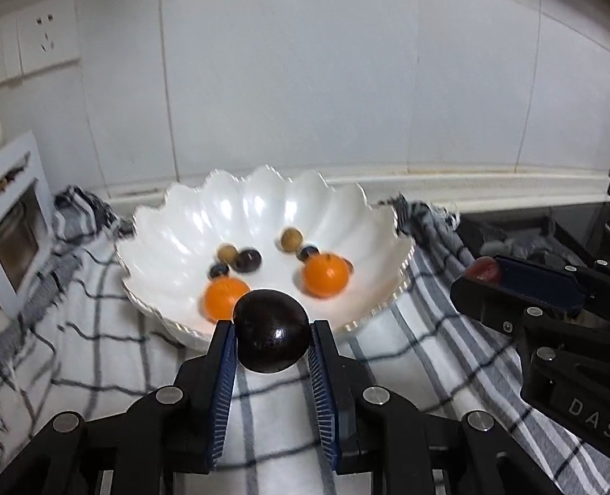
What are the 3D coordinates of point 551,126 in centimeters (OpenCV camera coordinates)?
(49.8, -23.2, 53.5)

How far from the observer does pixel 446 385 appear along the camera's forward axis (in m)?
0.266

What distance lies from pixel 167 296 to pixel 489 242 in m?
0.358

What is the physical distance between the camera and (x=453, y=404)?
25.1 centimetres

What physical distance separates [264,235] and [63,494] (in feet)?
1.282

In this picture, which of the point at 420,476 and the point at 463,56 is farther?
the point at 463,56

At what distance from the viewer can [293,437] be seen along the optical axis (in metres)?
0.231

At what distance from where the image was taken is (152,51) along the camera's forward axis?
33.8cm

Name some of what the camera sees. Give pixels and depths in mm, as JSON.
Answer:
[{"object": "dark round plum", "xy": [272, 330], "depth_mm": 110}, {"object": "white scalloped bowl", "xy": [191, 219], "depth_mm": 393}, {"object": "steel pot", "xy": [7, 219], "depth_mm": 285}]

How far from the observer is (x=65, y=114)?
0.346m

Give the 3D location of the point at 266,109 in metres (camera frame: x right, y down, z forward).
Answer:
(-0.046, -0.176, 0.419)

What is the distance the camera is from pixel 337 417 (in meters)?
0.075

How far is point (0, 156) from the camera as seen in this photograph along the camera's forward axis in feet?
0.833

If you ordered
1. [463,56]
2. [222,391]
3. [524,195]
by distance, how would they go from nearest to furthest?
[222,391], [463,56], [524,195]

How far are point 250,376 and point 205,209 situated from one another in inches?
8.58

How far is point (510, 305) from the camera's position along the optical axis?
12.7cm

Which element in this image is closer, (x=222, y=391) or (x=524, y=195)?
(x=222, y=391)

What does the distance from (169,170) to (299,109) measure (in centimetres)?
19.2
